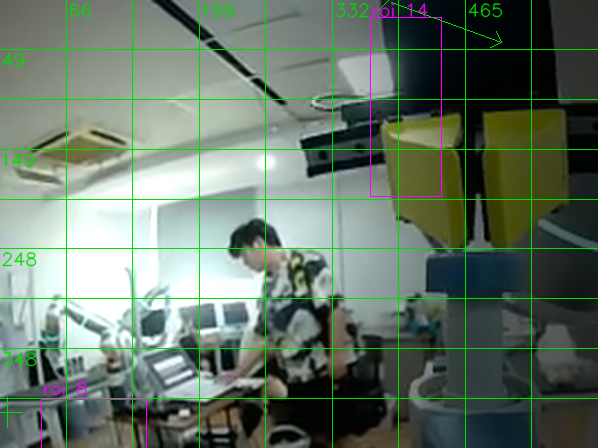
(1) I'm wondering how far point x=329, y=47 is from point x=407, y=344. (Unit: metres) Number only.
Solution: 2.36
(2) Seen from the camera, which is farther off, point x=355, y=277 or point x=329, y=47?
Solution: point x=355, y=277
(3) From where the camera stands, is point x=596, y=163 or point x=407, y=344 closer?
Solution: point x=596, y=163
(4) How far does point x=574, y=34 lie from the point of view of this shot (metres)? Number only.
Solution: 2.33
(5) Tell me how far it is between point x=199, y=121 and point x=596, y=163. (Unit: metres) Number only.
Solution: 4.03
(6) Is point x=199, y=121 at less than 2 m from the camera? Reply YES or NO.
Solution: NO
